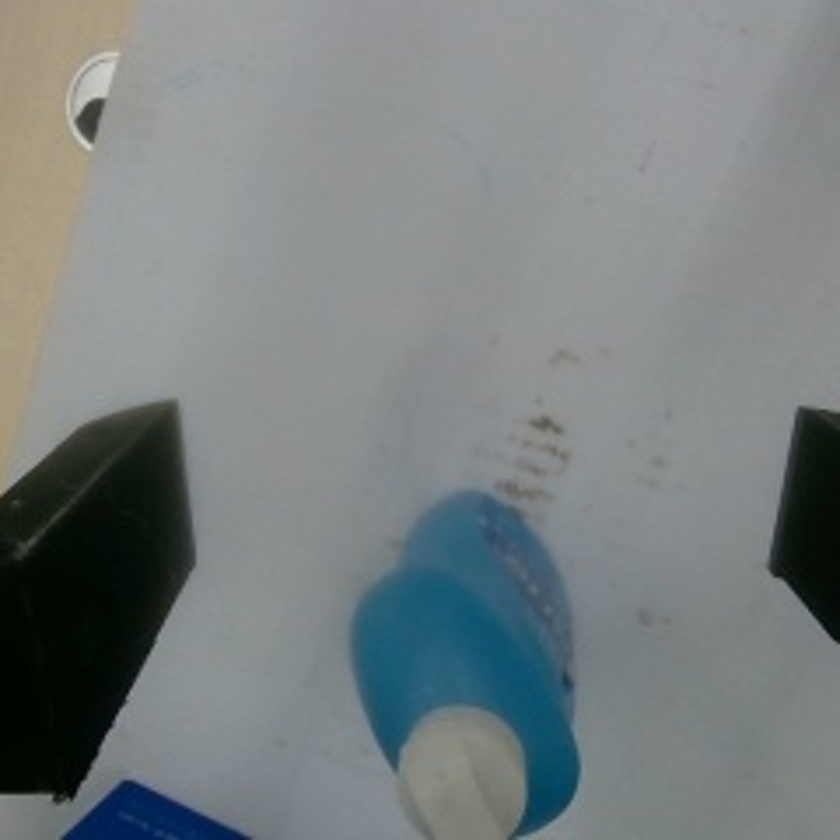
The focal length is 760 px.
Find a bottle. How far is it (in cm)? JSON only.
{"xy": [463, 684], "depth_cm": 20.4}
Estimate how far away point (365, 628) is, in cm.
22.8
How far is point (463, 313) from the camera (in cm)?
36.5
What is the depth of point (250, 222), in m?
0.378
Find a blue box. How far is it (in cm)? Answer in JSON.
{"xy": [131, 803], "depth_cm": 40.2}
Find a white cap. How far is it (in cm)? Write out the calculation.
Position in the image: (460, 775)
Opposite edges: (400, 773), (523, 773)
Size in pixels = 523 - 400 = 123 px
Real size ≈ 3.0 cm
Distance from the camera = focal length * real size / size in pixels = 760 * 3.0 / 123 = 18.5 cm
